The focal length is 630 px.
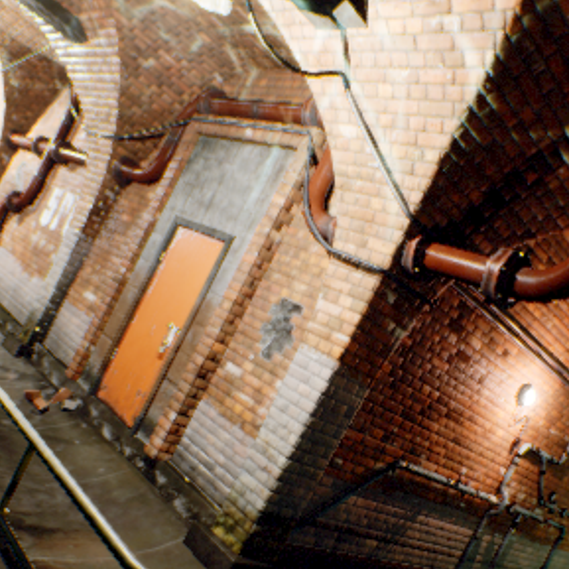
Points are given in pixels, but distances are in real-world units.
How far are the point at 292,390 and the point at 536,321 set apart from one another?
305cm

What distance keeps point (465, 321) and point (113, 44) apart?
5.12 metres

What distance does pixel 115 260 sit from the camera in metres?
8.41

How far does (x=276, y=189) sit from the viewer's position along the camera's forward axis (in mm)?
6364

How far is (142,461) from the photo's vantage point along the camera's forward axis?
605 centimetres

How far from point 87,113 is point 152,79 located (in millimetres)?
1529

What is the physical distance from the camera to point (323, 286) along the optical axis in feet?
16.5

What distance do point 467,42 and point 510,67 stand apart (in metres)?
0.29

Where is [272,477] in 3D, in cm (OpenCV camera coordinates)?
(-8, 147, 462)

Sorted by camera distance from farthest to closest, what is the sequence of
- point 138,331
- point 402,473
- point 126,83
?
point 126,83 > point 138,331 > point 402,473

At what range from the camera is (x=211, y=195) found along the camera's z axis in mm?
7188

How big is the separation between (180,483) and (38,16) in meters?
6.07

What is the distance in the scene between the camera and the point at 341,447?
17.0ft

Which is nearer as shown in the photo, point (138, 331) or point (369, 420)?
point (369, 420)

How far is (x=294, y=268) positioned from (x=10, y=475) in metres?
3.01

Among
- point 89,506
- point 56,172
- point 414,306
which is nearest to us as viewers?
point 89,506

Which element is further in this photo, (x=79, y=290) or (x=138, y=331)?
(x=79, y=290)

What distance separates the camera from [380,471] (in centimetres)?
543

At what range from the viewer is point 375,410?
17.4 feet

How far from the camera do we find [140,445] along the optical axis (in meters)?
6.18

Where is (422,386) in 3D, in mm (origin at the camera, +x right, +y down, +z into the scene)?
(1272, 951, 5592)

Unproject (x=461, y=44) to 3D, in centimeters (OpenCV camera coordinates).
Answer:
(106, -136, 394)

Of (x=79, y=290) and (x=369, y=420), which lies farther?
(x=79, y=290)
